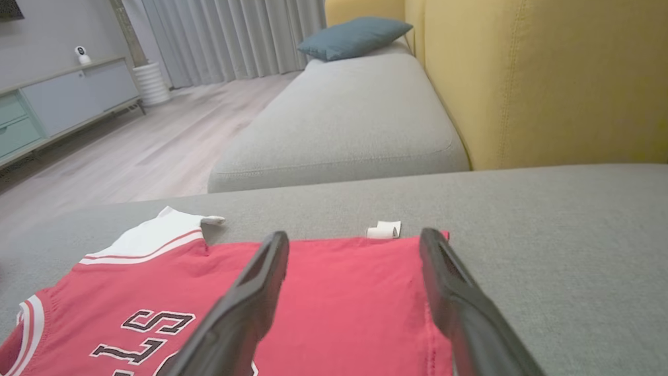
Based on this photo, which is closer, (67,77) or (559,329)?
(559,329)

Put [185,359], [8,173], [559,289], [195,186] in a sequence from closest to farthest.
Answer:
[185,359] < [559,289] < [195,186] < [8,173]

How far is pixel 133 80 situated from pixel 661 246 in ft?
11.467

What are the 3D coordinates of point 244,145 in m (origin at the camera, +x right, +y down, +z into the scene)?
(-0.202, -0.094, 0.754)

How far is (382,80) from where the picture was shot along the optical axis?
3.488ft

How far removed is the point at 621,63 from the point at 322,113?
1.887ft

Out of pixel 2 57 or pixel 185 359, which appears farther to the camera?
pixel 2 57

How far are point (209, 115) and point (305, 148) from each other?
2180mm

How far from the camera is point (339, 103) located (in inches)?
34.82

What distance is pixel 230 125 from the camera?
2.290 meters

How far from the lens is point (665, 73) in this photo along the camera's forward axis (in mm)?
437

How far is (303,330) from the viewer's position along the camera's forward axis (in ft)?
0.810

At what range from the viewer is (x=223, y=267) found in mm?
334

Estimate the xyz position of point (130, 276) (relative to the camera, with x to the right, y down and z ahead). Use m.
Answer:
(-0.218, 0.095, 0.348)

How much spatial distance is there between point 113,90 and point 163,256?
2.957 m

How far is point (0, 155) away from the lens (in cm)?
187.0

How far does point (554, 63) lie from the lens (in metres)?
0.461

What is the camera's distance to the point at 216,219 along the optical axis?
417mm

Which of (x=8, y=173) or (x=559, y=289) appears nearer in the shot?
(x=559, y=289)

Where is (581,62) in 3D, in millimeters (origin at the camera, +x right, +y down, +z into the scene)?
(351, -179, 451)

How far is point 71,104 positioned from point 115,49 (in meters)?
1.076

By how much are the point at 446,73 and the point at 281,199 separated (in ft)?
2.168

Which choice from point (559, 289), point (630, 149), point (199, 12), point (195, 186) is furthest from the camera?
point (199, 12)
